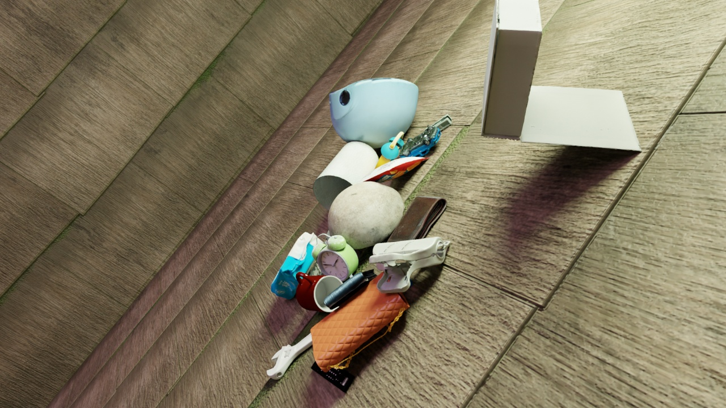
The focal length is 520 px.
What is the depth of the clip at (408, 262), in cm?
87.7
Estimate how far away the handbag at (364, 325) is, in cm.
88.1
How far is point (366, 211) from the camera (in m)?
1.08
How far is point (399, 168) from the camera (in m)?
1.18
